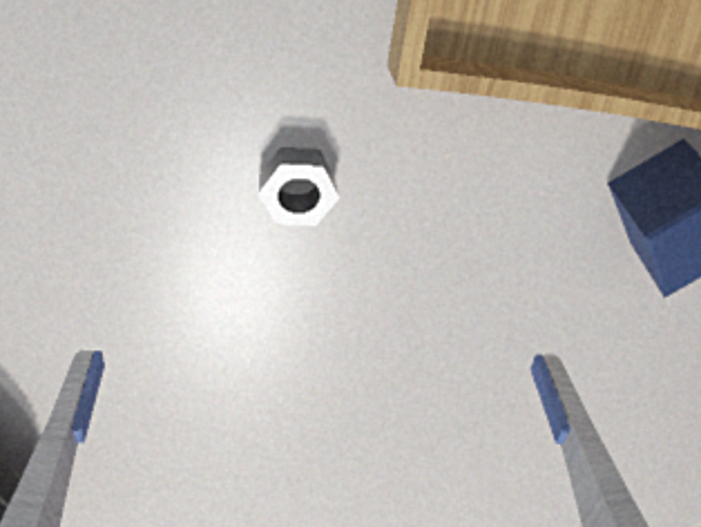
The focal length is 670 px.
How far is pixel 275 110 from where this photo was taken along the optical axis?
177mm

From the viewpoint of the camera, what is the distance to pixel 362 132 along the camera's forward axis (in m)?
0.185

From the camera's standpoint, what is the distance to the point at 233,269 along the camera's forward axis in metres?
0.211

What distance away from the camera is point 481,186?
0.201m

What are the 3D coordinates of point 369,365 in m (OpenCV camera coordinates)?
(0.007, 0.037, 0.246)

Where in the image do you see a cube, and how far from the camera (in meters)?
(677, 217), 0.179 meters

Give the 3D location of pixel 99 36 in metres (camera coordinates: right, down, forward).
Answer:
(-0.063, -0.059, 0.157)

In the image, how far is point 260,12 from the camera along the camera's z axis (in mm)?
159

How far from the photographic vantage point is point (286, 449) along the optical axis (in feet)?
0.906

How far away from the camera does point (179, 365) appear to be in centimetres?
23.7

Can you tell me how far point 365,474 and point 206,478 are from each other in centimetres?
7.2

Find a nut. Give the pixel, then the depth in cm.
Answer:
(298, 204), 19.1 cm

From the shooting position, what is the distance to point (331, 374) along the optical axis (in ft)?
0.811
